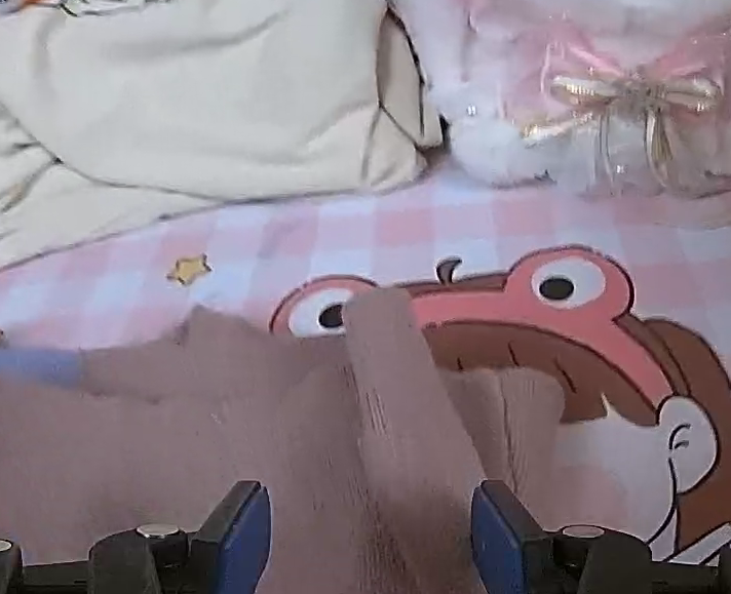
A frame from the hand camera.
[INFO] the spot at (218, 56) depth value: 37.4 centimetres.
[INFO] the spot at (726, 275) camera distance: 28.0 centimetres.
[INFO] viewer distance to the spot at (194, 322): 28.4 centimetres.
